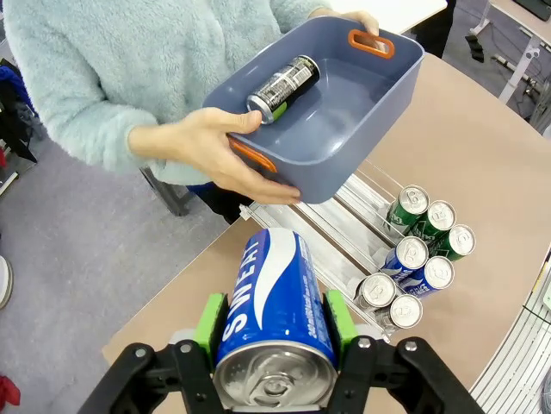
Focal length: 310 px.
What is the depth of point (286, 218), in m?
0.63
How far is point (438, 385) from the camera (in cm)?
7.7
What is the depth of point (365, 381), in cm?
8.4
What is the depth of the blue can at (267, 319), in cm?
12.8
